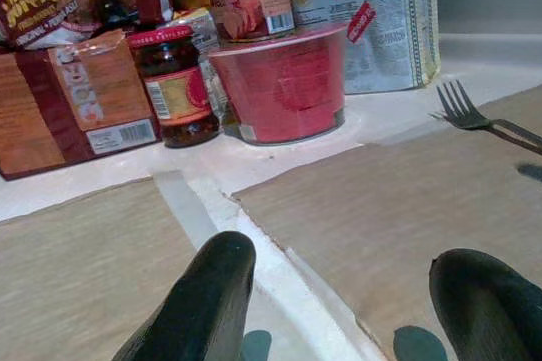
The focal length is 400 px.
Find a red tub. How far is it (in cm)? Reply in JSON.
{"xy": [280, 82], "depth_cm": 33.3}
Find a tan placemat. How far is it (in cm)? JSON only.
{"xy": [434, 201], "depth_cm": 22.5}
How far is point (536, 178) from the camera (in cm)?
22.8
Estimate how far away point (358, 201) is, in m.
0.240
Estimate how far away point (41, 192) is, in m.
0.366
